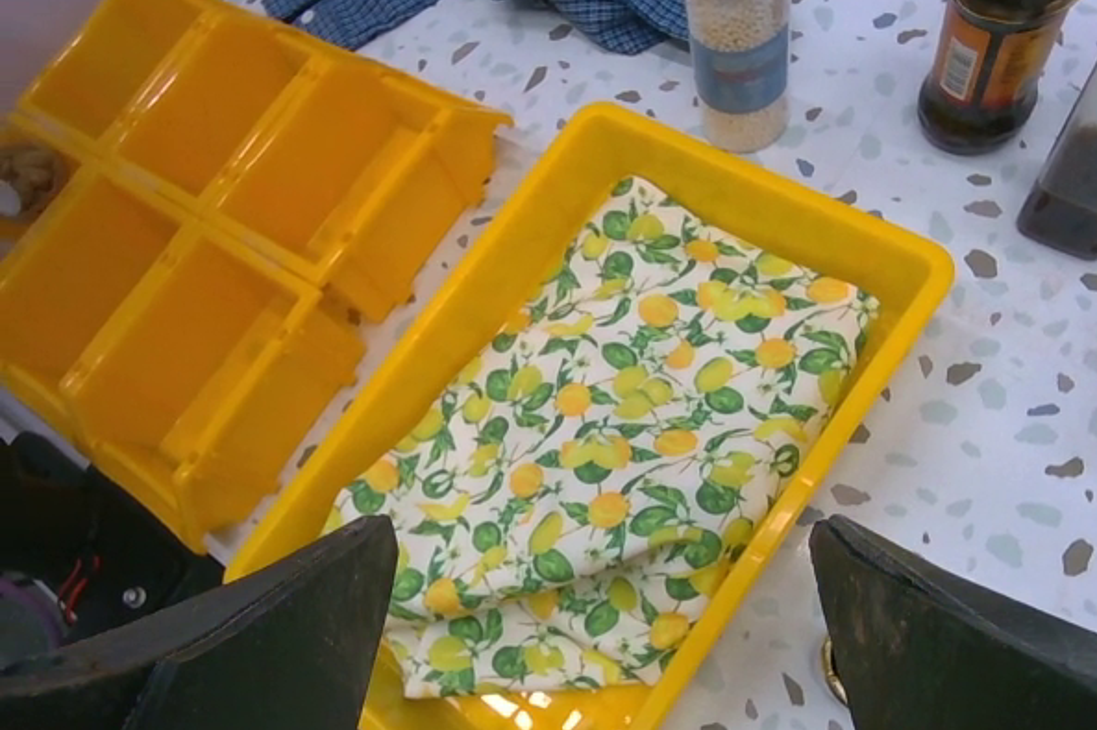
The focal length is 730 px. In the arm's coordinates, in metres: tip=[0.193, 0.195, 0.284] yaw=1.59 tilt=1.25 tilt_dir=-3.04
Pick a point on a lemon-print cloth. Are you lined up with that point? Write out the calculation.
Lemon-print cloth: at (578, 494)
Spot straight below the gripper: (713, 634)
Error right in the picture: about -0.067 m
Error up in the picture: about 0.073 m
Picture right, in the arm's axes = (cos(yaw), sin(yaw)) = (cos(1.59), sin(1.59)) = (-0.019, 1.000)
Picture up, in the arm's axes = (-sin(yaw), cos(yaw)) = (-1.000, -0.019)
Move = error right * picture right + error up * picture up = -0.067 * (-0.019, 1.000) + 0.073 * (-1.000, -0.019) = (-0.072, -0.068) m
Target = tip + move = (0.193, 0.195) + (-0.072, -0.068) = (0.121, 0.127) m
Length of the move = sqrt((-0.072)^2 + (-0.068)^2) = 0.099 m
Lined up (within 0.02 m)? 0.099 >= 0.02, so no
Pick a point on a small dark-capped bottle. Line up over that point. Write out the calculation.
Small dark-capped bottle: at (1001, 32)
Spot straight below the gripper: (713, 634)
Error right in the picture: about 0.166 m
Error up in the picture: about 0.287 m
Picture right, in the arm's axes = (cos(yaw), sin(yaw)) = (cos(1.59), sin(1.59)) = (-0.019, 1.000)
Picture up, in the arm's axes = (-sin(yaw), cos(yaw)) = (-1.000, -0.019)
Move = error right * picture right + error up * picture up = 0.166 * (-0.019, 1.000) + 0.287 * (-1.000, -0.019) = (-0.290, 0.161) m
Target = tip + move = (0.193, 0.195) + (-0.290, 0.161) = (-0.097, 0.356) m
Length of the move = sqrt((-0.290)^2 + 0.161^2) = 0.332 m
Already lined up (within 0.02 m)? 0.332 >= 0.02, so no
